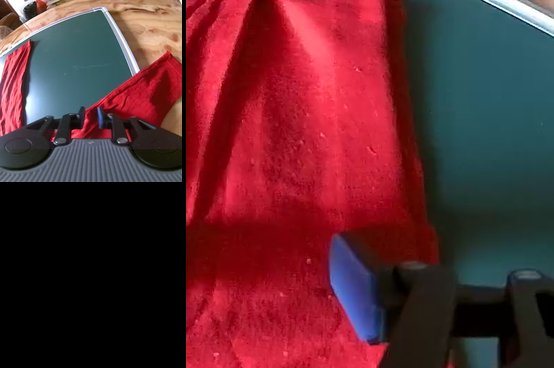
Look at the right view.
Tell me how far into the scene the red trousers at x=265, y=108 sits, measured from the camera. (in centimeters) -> 20.0 centimeters
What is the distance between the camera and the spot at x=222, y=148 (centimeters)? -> 18.4 centimeters
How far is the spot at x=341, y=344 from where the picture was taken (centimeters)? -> 15.2 centimeters
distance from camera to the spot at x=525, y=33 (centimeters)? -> 28.3 centimeters
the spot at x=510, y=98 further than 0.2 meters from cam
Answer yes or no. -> Yes
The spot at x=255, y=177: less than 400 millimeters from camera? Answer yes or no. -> Yes
